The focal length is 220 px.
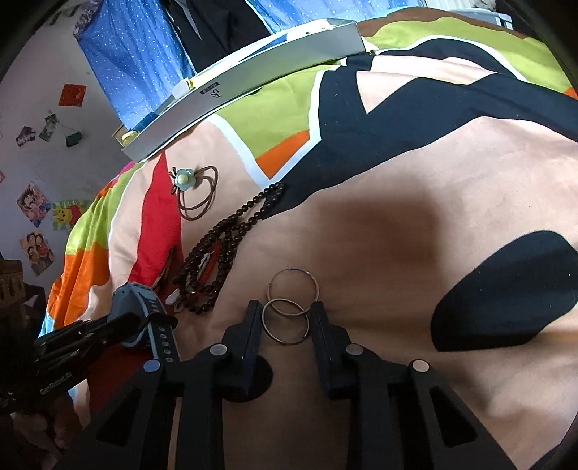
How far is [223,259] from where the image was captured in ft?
0.543

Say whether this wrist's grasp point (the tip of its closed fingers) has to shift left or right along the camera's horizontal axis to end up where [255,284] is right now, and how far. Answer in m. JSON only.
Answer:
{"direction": "left", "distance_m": 0.020}

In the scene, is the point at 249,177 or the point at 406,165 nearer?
the point at 406,165

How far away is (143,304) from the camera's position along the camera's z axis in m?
0.132

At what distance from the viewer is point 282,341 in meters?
0.106

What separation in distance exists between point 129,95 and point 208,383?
1.459 meters

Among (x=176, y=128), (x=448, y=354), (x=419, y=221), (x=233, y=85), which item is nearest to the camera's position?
(x=448, y=354)

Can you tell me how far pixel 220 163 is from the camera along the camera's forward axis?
205 mm

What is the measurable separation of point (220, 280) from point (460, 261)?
0.504ft

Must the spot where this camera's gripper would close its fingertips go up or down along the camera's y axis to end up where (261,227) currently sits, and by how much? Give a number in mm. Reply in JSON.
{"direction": "up", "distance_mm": 54}

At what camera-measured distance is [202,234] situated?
0.656 feet

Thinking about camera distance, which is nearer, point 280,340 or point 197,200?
point 280,340

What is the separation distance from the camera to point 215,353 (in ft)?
0.250

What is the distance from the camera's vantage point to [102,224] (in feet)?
1.178

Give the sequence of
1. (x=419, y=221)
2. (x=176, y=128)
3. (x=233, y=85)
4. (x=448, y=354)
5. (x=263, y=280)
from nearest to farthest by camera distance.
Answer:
(x=448, y=354)
(x=419, y=221)
(x=263, y=280)
(x=233, y=85)
(x=176, y=128)

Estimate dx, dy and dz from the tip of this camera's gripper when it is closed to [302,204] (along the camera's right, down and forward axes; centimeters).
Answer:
(1.0, -6.9, 2.2)

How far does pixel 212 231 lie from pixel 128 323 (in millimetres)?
107

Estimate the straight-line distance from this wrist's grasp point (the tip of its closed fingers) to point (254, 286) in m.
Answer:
0.026

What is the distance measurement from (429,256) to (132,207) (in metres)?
0.335

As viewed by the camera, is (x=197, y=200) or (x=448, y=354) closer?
(x=448, y=354)

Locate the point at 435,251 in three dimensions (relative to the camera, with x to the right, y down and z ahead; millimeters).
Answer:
(79, 0, 98)

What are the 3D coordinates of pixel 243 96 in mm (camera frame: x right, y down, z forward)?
(-46, -169, 195)

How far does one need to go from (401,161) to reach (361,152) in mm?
29

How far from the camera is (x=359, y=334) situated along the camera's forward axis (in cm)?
10.0

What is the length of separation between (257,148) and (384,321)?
0.163 meters

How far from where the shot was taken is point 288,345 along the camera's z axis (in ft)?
0.341

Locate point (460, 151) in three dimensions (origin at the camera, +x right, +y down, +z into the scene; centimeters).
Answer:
(10.8, -6.2, 9.5)
